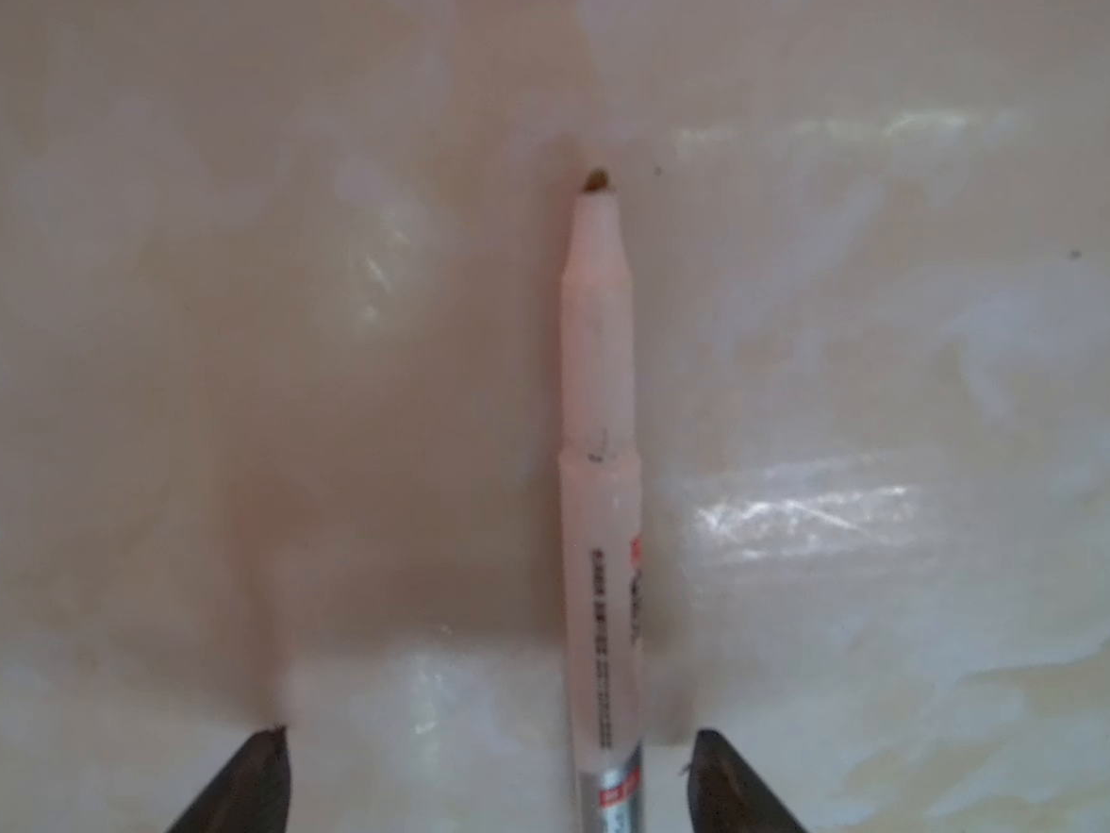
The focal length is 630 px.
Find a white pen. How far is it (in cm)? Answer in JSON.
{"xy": [598, 463], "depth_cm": 8.1}
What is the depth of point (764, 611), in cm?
9.3
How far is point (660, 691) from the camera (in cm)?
9.9
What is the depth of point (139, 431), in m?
0.085
